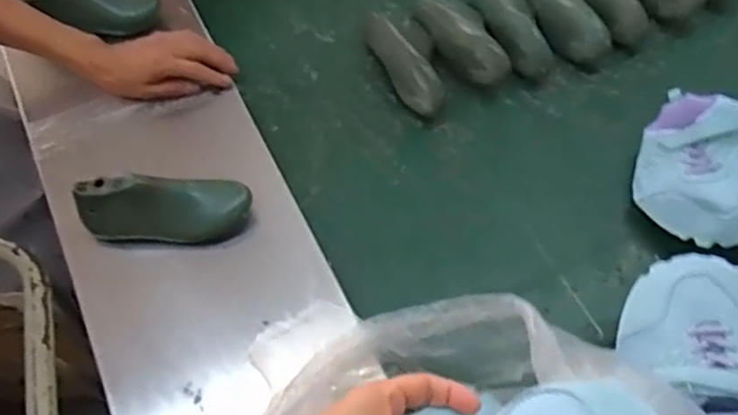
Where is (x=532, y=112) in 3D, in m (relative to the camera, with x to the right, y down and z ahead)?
(0.205, -0.119, 0.832)

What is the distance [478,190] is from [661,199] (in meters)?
0.20

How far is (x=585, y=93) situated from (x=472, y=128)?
0.16 m

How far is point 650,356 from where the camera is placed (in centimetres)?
59.0

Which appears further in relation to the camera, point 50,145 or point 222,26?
point 222,26

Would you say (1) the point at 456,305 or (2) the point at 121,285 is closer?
(1) the point at 456,305

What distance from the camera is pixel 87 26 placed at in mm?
825

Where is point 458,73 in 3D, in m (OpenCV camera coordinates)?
(0.116, -0.173, 0.860)

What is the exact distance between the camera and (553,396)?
0.38 meters

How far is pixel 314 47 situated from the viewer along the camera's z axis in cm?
87.7

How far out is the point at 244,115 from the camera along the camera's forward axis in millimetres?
800

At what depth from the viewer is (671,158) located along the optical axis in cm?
72.4

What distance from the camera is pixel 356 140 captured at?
0.81m

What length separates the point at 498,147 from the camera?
80.2 centimetres

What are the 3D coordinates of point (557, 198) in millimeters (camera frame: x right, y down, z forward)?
(217, -11, 766)

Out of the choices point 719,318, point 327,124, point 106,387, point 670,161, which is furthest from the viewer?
point 327,124

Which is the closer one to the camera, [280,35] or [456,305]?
[456,305]

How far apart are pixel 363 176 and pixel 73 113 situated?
1.167 ft

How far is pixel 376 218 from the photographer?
754 millimetres

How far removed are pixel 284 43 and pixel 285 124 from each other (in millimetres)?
125

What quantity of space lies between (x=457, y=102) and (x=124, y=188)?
414 mm

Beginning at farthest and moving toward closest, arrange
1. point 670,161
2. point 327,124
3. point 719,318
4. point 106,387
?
point 327,124, point 670,161, point 106,387, point 719,318

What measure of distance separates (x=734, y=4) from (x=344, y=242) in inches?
25.01
